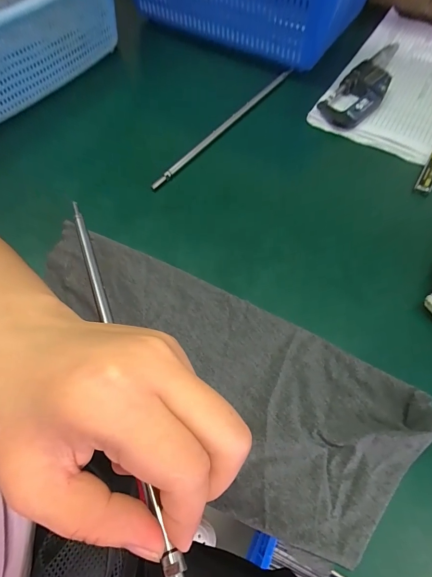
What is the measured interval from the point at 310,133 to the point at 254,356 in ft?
1.00

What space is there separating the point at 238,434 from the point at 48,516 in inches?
2.78

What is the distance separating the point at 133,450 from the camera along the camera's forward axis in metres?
0.09

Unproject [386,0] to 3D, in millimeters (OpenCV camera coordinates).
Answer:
(255, -419, 539)

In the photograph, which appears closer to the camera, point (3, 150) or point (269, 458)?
point (269, 458)

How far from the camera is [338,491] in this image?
0.614 ft

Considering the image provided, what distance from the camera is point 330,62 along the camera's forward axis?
465 mm

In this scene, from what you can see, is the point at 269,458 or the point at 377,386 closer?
the point at 269,458

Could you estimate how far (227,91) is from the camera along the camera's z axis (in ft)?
1.75

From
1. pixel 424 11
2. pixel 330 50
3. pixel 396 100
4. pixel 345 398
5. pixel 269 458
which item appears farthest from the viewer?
pixel 424 11

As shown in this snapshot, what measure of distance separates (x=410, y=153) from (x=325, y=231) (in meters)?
0.12

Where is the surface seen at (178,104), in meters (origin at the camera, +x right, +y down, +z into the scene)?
(-0.062, -0.293, 0.566)

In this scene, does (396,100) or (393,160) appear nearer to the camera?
(393,160)

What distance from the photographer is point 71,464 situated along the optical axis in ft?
0.33

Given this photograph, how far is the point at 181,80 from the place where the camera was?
0.52 metres

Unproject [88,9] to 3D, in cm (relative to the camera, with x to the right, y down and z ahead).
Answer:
(-13.8, -29.2, 38.7)

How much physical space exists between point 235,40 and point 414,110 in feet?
0.83

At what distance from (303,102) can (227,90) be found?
0.531 feet

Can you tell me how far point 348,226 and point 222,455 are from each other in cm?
37.8

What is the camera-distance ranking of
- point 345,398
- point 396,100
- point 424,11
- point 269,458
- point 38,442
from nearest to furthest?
point 38,442, point 269,458, point 345,398, point 396,100, point 424,11

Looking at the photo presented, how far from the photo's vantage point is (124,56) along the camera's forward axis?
474mm

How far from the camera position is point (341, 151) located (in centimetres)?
40.4

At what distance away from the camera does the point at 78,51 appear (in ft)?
1.35
